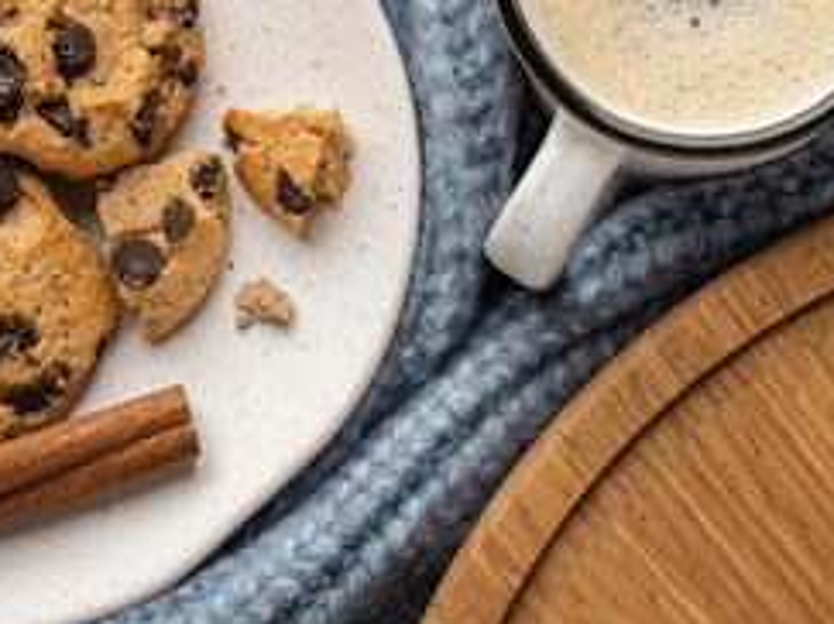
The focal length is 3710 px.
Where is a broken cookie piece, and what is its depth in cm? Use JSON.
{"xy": [166, 238], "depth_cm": 74.4}
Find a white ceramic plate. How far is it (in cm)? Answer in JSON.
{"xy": [255, 63], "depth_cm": 75.9}
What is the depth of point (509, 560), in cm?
69.6
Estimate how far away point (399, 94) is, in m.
0.76
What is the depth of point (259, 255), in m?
0.76
